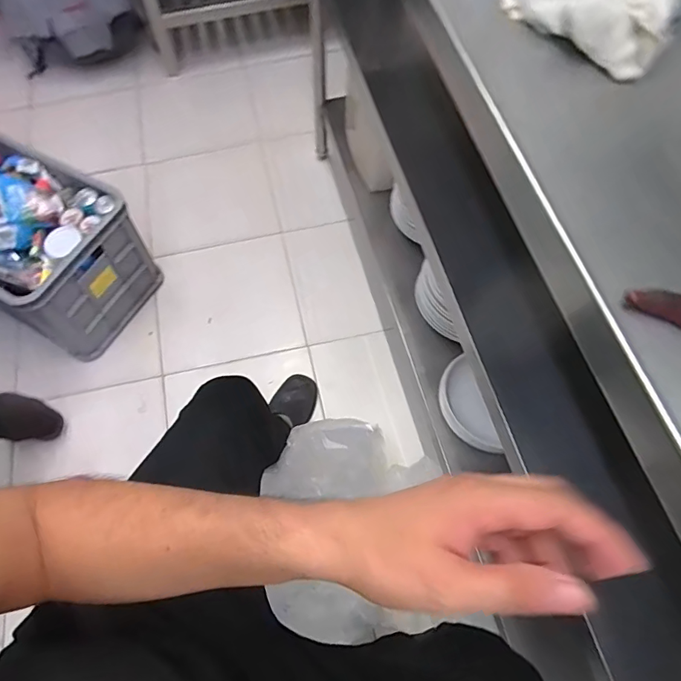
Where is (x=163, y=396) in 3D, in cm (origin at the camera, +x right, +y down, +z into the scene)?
(-49.5, 15.9, 126.4)

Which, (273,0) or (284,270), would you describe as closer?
(284,270)

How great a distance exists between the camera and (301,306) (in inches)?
55.49

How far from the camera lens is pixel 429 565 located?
9.36 inches

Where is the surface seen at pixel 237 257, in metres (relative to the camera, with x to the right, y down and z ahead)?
(-0.326, -0.253, 1.480)

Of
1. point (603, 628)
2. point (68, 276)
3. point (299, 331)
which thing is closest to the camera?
point (603, 628)

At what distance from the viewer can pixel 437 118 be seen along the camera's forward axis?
0.906m

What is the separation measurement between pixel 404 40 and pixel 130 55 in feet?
3.148

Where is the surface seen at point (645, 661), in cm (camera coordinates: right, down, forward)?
(37.3, 39.5, 56.2)

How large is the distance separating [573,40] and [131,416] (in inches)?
47.32

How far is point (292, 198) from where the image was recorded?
1804 millimetres

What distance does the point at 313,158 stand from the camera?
167.2cm

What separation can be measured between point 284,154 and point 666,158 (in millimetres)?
1250

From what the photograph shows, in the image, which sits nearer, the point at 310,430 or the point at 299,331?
the point at 310,430

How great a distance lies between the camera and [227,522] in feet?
0.962

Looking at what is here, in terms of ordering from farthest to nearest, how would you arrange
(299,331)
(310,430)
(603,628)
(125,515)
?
1. (299,331)
2. (310,430)
3. (603,628)
4. (125,515)

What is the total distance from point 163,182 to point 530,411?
1478mm

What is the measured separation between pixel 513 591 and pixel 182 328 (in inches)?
49.63

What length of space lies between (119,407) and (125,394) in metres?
0.040

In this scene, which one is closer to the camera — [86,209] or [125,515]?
[125,515]

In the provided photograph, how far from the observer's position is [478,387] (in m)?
0.974

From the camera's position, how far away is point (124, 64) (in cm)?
174.8

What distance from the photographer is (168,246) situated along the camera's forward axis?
172.1cm
